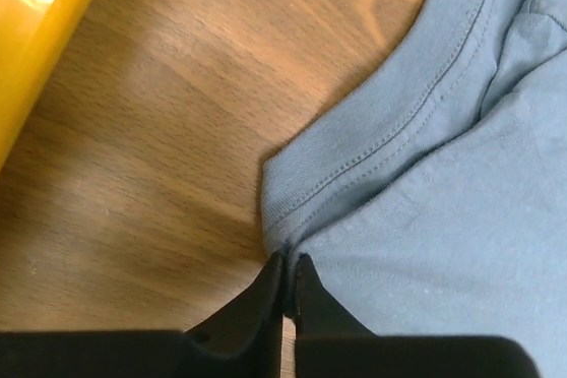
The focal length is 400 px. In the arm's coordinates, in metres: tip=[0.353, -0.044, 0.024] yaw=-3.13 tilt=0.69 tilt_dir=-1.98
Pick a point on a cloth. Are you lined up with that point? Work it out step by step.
Cloth: at (454, 201)
Spot straight below the gripper: (284, 256)
Error right in the image: about 0.074 m
Error up in the image: about 0.017 m
Image right, in the arm's axes = (cos(yaw), sin(yaw)) = (cos(-3.13), sin(-3.13)) = (-1.000, -0.012)
Image up, in the arm's axes = (-sin(yaw), cos(yaw)) = (0.012, -1.000)
Move = error right * image right + error up * image up = 0.074 * (-1.000, -0.012) + 0.017 * (0.012, -1.000) = (-0.074, -0.018) m
Target = tip + move = (0.353, -0.044) + (-0.074, -0.018) = (0.279, -0.062) m
Distance to move = sqrt((-0.074)^2 + (-0.018)^2) = 0.076 m
Lined up (within 0.02 m)? 0.076 >= 0.02, so no
